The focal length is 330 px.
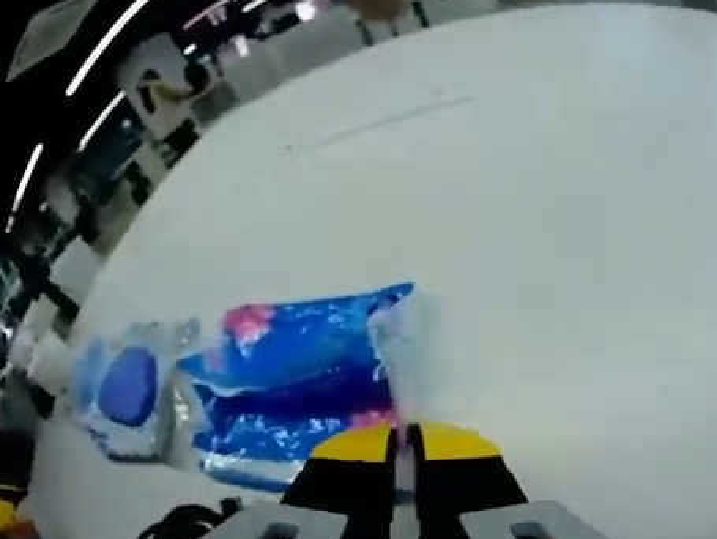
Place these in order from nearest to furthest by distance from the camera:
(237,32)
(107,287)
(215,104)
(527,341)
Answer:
(527,341)
(107,287)
(215,104)
(237,32)

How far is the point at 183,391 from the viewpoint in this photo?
0.177 metres

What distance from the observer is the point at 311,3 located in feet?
8.342

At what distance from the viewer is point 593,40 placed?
32.3 centimetres

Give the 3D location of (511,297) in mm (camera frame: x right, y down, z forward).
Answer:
(73, 13, 148)

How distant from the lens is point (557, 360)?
11.9 cm

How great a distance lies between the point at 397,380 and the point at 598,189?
0.164m

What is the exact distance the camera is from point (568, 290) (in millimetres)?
135

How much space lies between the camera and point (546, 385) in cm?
11.5

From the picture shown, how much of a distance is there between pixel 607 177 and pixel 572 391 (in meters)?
0.144

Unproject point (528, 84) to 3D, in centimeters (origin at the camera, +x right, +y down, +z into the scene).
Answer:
(17.6, -20.0, 28.3)

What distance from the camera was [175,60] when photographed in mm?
2804

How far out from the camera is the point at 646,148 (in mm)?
161

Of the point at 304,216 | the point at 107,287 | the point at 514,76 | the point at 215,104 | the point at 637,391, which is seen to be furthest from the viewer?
the point at 215,104

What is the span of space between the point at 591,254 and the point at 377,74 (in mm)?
503

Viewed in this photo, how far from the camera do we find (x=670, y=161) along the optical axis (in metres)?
0.145

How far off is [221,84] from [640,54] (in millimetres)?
2797

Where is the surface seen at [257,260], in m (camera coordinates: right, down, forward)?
(-0.084, -0.007, 0.268)

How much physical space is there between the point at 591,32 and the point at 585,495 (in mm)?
636

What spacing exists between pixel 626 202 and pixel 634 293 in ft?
0.219

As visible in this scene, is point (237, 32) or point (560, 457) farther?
point (237, 32)

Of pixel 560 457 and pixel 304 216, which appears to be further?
pixel 304 216

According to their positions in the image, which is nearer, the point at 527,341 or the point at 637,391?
the point at 637,391
